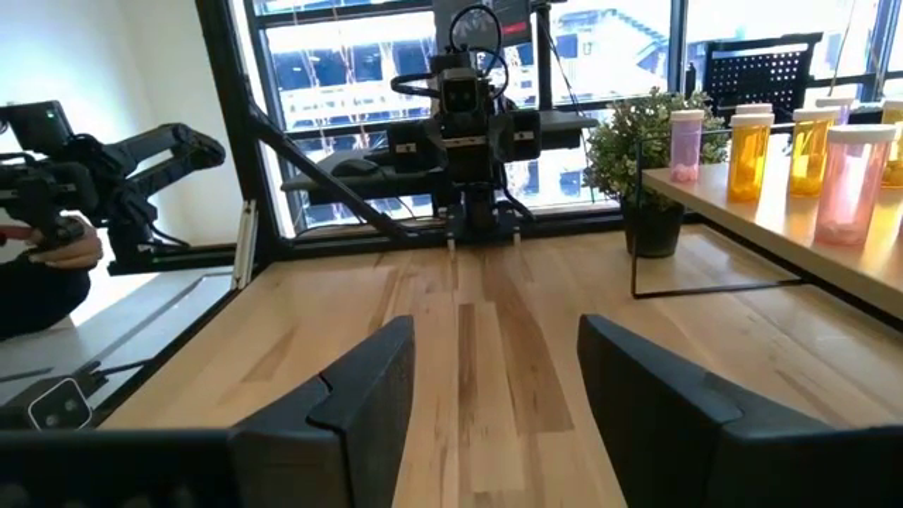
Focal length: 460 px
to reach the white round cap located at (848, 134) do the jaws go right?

Yes.

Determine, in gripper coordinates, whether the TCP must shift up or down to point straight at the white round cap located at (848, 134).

Up.

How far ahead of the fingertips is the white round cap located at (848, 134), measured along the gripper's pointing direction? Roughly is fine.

0.13 metres.

